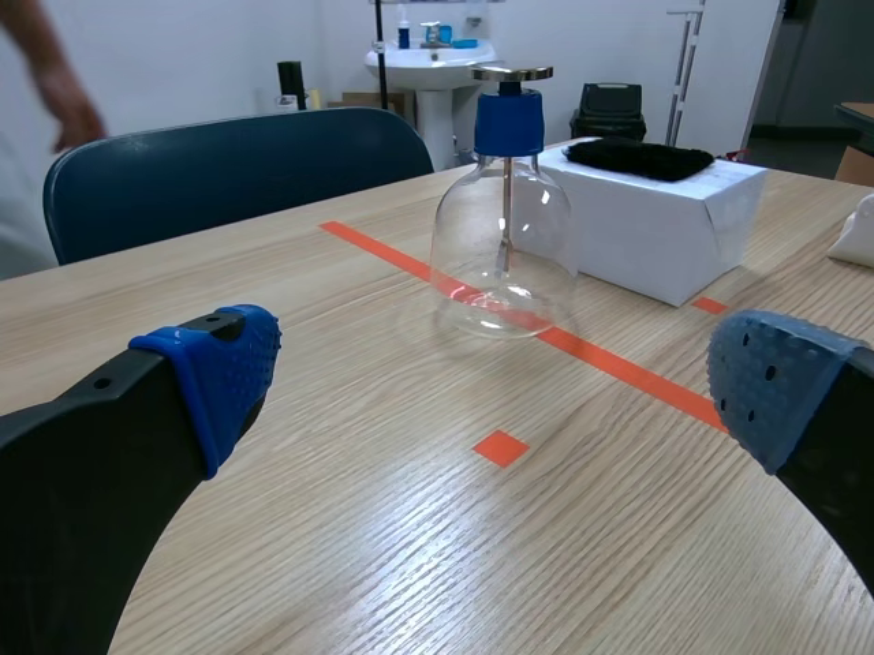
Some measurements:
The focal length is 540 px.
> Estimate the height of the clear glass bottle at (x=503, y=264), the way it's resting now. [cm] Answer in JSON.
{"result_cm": 13.8}
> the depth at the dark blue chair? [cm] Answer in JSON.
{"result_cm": 48.9}
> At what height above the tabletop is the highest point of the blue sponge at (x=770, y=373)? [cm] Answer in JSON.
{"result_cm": 13.8}
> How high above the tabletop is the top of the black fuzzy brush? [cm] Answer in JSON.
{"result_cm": 8.6}
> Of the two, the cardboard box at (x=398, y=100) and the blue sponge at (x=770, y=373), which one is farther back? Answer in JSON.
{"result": "cardboard box"}
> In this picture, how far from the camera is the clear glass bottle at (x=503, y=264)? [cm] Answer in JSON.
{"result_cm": 31.1}
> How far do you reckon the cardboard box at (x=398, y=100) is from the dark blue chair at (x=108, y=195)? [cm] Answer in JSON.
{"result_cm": 219.9}
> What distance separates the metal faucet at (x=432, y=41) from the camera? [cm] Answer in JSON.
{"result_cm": 235.0}
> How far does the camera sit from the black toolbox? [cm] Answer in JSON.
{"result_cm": 232.2}
